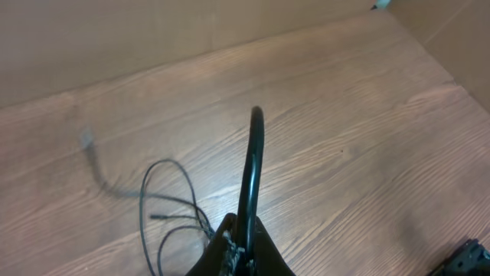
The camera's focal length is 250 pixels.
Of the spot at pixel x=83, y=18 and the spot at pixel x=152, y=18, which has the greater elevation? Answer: spot at pixel x=83, y=18
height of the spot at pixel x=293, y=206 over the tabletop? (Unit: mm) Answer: 0
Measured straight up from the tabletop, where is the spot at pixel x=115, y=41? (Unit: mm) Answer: 107
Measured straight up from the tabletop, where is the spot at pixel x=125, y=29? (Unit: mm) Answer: 131
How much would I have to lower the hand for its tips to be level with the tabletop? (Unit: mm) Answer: 448
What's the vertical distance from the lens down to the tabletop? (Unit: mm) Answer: 548
